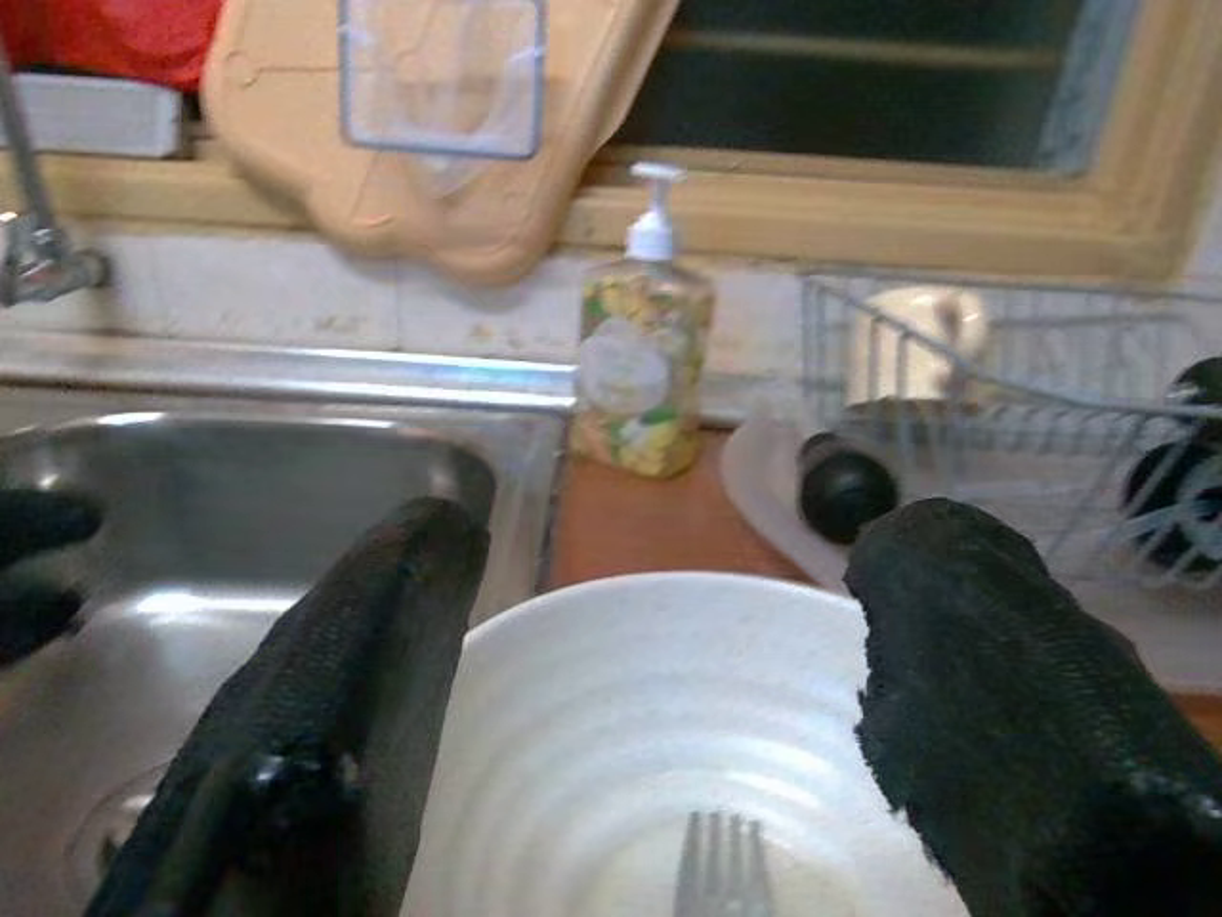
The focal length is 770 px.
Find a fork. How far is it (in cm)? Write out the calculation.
Position in the image: (724, 870)
Edge pixels: (680, 864), (766, 864)
Apparent span = 766 − 680 = 86 px
Actual span ≈ 2.3 cm
Depth = focal length × actual span / apparent span = 770 × 2.3 / 86 = 20.6 cm
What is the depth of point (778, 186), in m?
0.58
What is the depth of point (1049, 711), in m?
0.06
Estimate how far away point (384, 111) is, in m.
0.49
